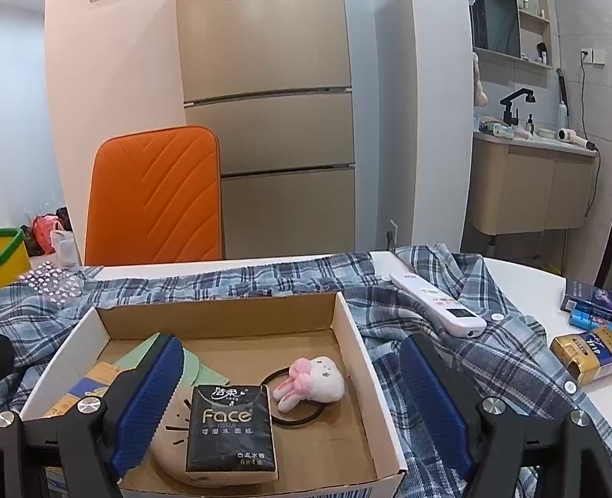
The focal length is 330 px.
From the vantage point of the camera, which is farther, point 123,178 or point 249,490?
point 123,178

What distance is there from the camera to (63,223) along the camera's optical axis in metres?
2.275

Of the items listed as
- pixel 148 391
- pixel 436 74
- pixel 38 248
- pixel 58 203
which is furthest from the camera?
pixel 58 203

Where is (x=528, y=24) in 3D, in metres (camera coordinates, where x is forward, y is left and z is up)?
(1.206, -1.266, 1.246)

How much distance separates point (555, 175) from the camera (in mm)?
1154

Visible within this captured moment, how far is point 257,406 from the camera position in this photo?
181 millimetres

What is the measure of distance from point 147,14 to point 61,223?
76.55 inches

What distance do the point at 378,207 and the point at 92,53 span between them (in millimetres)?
1672

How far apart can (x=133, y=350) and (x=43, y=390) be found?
100mm

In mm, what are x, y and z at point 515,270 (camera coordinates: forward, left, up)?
(386, -287, -29)

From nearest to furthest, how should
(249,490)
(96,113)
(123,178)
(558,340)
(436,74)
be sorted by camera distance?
(249,490) < (558,340) < (123,178) < (436,74) < (96,113)

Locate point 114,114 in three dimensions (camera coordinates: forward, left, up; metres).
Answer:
(1.323, 0.929, 0.661)

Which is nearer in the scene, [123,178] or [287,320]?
[287,320]

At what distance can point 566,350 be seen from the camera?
21.5cm

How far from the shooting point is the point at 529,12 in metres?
1.147

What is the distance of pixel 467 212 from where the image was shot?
53.36 inches

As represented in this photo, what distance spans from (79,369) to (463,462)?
0.293m

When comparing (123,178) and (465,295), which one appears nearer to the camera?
(465,295)

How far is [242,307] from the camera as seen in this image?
290 millimetres

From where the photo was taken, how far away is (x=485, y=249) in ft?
5.596

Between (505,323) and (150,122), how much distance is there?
1.593 m

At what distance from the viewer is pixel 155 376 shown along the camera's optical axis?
8.6cm

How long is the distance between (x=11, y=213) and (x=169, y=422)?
10.260 feet
